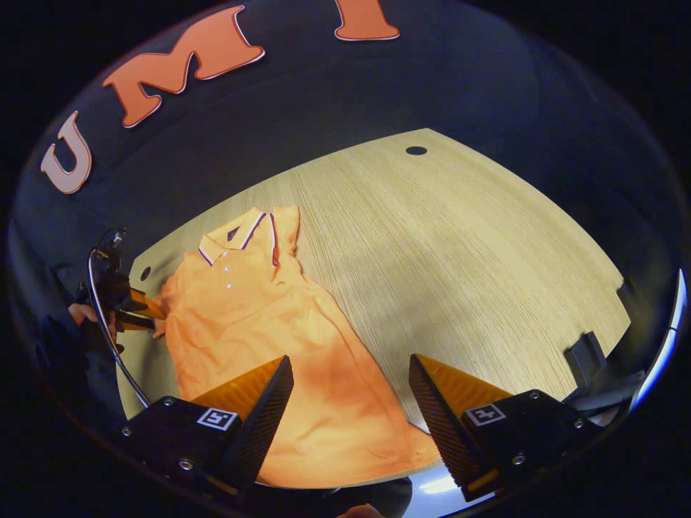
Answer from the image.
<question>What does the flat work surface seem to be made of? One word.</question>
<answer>Wood</answer>
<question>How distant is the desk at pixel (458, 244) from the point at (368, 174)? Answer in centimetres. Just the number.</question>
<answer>27.8</answer>
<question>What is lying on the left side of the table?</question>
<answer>It is an orange garment with a collar and short sleeves.</answer>
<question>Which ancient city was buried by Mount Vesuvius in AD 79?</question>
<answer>Pompeii</answer>
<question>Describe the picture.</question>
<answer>A wide-angle view past two black and orange gripper jaws shows an orange collared garment spread on a light wooden table, with large letters on a dark backdrop behind it.</answer>
